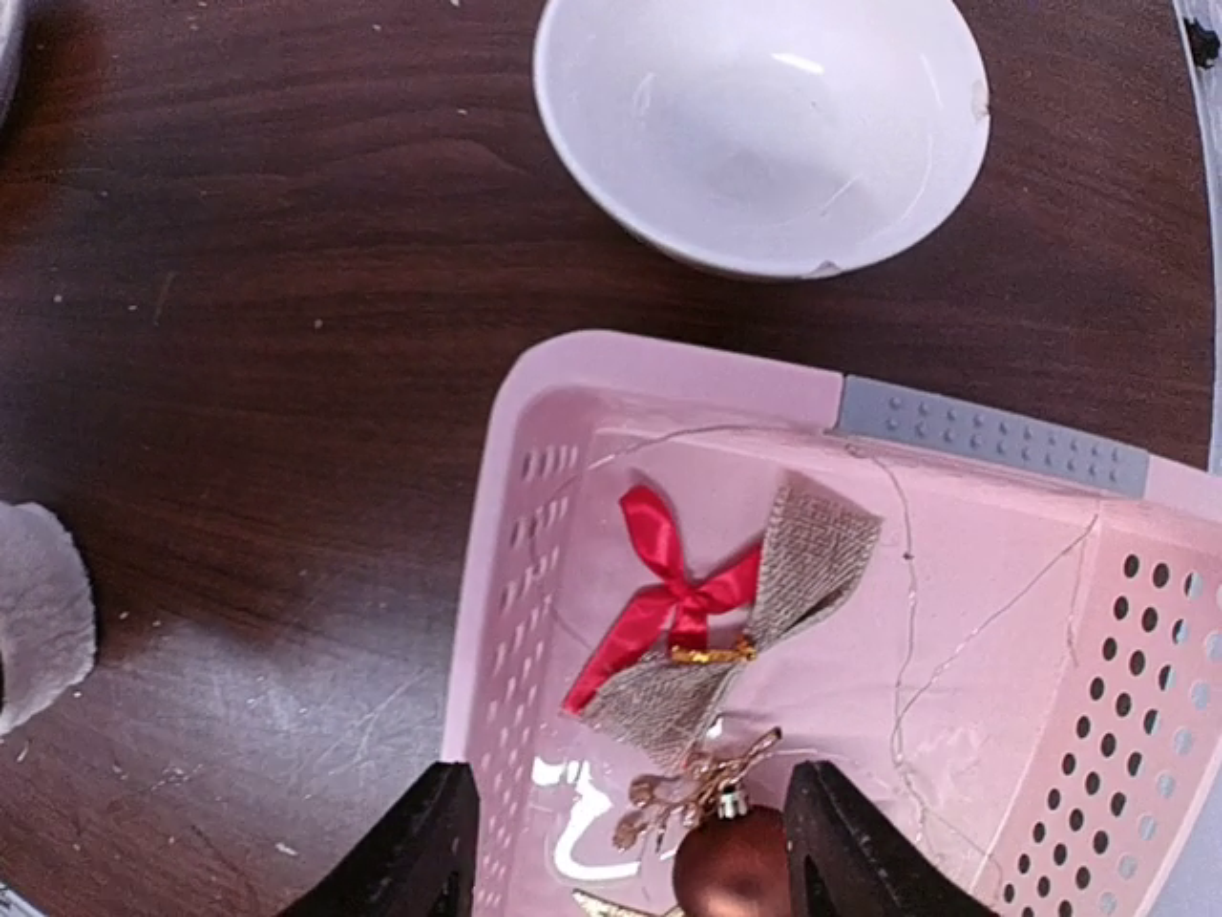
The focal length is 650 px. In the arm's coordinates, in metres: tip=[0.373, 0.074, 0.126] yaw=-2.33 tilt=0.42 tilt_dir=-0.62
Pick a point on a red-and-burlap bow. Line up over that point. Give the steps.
Red-and-burlap bow: at (676, 602)
Spot straight below the gripper: (651, 628)
Gap right in the image ≈ 0.007 m
Gap up in the image ≈ 0.008 m
Image right, in the arm's axes = (cos(yaw), sin(yaw)) = (cos(-2.33), sin(-2.33)) = (-0.688, -0.725)
Image up, in the arm's axes = (-sin(yaw), cos(yaw)) = (0.725, -0.688)
Move = gap right · image right + gap up · image up = 0.007 · (-0.688, -0.725) + 0.008 · (0.725, -0.688) = (0.001, -0.011) m
Goal = tip + move = (0.373, 0.074) + (0.001, -0.011) = (0.374, 0.063) m
Distance to move = √(0.001² + (-0.011)²) = 0.011 m
Lined up before moving (within 0.02 m)? 0.011 < 0.02, so yes
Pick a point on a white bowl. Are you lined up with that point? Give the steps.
White bowl: at (766, 138)
Spot straight below the gripper: (651, 628)
Gap right in the image ≈ 0.040 m
Gap up in the image ≈ 0.154 m
Image right, in the arm's axes = (cos(yaw), sin(yaw)) = (cos(-2.33), sin(-2.33)) = (-0.688, -0.725)
Image up, in the arm's axes = (-sin(yaw), cos(yaw)) = (0.725, -0.688)
Move = gap right · image right + gap up · image up = 0.040 · (-0.688, -0.725) + 0.154 · (0.725, -0.688) = (0.084, -0.135) m
Goal = tip + move = (0.373, 0.074) + (0.084, -0.135) = (0.457, -0.061) m
Distance to move = √(0.084² + (-0.135)²) = 0.159 m
Lined up (within 0.02 m)? 0.159 ≥ 0.02, so no
